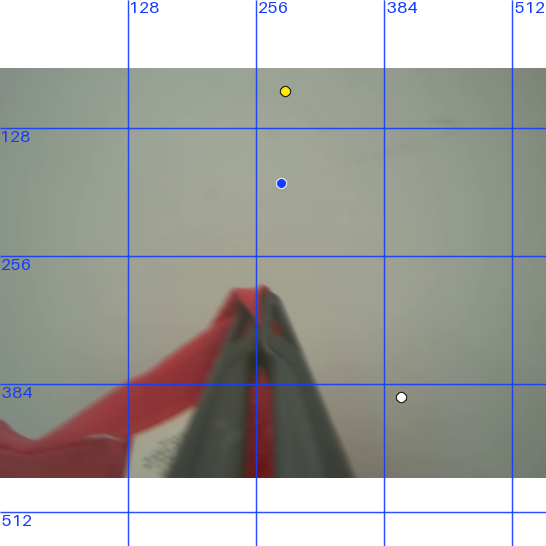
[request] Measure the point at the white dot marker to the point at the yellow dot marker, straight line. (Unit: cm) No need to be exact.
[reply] approx. 38 cm
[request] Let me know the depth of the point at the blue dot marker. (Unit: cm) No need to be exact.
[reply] approx. 34 cm
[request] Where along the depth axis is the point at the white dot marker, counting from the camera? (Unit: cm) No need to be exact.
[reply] approx. 31 cm
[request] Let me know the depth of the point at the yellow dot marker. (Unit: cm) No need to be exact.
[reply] approx. 33 cm
